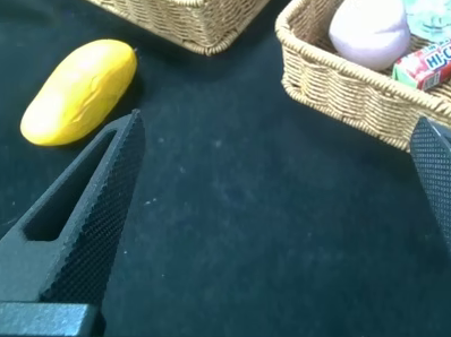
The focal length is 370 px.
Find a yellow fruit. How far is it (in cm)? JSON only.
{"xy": [90, 79], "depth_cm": 31.7}
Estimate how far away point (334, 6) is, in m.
0.331
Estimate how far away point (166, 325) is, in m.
0.246
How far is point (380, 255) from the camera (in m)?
0.246
